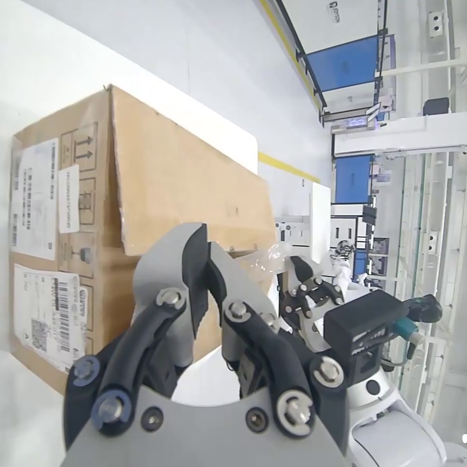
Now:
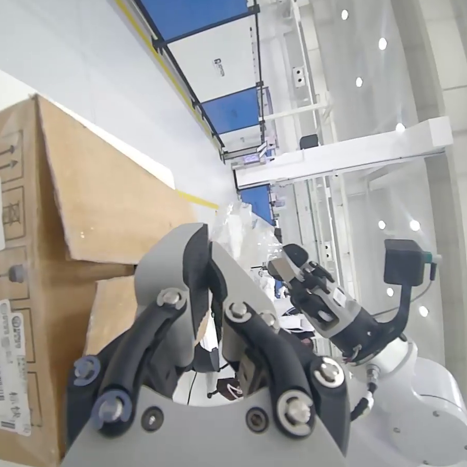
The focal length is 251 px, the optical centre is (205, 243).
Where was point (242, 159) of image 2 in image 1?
[346, 123]
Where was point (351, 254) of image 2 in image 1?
[461, 251]
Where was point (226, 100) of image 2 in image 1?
[338, 51]
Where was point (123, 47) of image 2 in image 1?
out of view
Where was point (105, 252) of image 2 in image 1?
hidden
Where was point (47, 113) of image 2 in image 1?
[120, 105]
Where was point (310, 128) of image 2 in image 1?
[440, 89]
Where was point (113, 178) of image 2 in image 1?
[180, 165]
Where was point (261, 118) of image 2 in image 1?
[378, 74]
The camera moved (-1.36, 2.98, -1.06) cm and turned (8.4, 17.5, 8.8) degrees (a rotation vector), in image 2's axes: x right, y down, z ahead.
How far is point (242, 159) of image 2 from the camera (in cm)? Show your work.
Same point in image 1: (346, 123)
Lens distortion: small
Without the rotation = (346, 123) rotated by (-8.4, -17.5, -8.8) degrees = (239, 163)
Disparity in y = 163 - 159 = 4 px, too small to triangulate
Estimated depth ~ 619.4 cm
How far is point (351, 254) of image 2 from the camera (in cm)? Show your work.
Same point in image 1: (461, 251)
Lens distortion: too large to triangulate
Estimated depth ~ 636.9 cm
